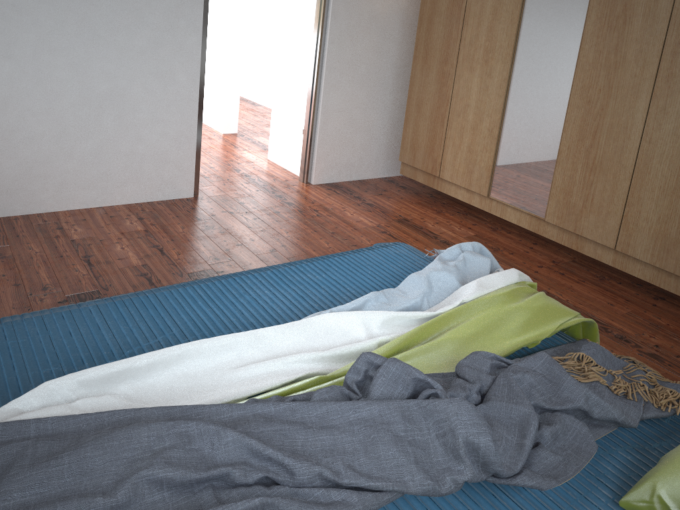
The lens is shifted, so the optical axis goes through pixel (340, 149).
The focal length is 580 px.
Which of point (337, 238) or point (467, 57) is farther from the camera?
point (467, 57)

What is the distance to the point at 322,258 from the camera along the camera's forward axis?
240 centimetres

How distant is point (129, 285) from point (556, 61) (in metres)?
2.56

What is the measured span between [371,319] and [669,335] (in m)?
1.73

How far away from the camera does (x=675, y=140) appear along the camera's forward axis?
2.82 m

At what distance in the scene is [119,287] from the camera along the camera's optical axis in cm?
259

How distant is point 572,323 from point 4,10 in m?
2.97

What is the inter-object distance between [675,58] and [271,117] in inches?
118

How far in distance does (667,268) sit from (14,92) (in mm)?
3462

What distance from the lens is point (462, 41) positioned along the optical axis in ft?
12.7

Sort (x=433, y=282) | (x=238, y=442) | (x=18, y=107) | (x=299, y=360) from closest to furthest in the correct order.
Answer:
(x=238, y=442) < (x=299, y=360) < (x=433, y=282) < (x=18, y=107)

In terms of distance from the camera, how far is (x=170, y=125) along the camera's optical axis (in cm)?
360

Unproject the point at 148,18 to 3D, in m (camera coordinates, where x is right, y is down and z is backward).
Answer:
(-1.11, -0.76, -3.36)

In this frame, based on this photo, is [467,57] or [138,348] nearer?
[138,348]

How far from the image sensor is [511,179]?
143 inches

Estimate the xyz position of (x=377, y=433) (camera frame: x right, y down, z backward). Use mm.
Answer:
(78, 591, -1209)

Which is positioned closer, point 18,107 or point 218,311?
point 218,311

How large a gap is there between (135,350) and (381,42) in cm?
320

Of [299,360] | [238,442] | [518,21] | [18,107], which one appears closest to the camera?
[238,442]

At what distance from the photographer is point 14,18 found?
2.97 metres

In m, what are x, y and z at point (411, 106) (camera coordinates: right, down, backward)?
(0.53, -0.32, -4.31)

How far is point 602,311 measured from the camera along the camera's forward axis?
9.42 ft

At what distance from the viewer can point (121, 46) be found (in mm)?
3311
